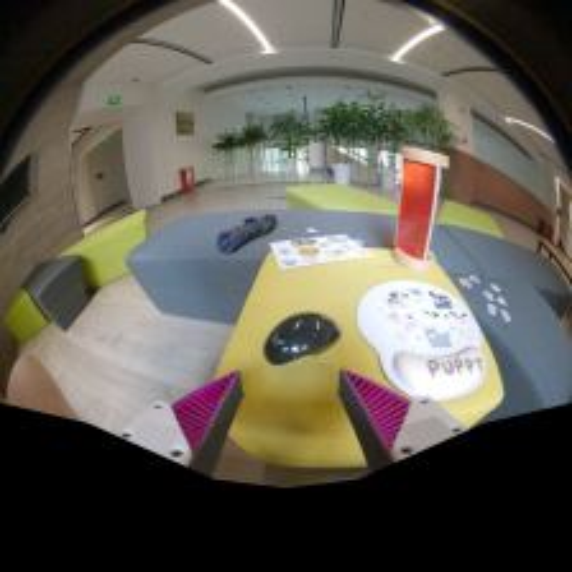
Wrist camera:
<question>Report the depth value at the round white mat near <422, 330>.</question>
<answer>Maybe 0.275 m.</answer>
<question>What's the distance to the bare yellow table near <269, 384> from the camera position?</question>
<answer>I'd estimate 0.239 m.</answer>
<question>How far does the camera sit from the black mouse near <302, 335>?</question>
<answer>About 0.259 m from the camera.</answer>
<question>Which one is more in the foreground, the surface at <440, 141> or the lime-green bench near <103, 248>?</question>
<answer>Pretty sure it's the lime-green bench near <103, 248>.</answer>
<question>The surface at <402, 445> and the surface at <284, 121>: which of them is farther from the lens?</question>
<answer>The surface at <284, 121> is the farther one.</answer>
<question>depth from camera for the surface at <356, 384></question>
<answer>I'd say 0.123 m.</answer>
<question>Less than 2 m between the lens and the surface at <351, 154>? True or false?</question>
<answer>false</answer>
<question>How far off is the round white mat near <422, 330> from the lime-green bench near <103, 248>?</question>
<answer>Around 1.740 m.</answer>
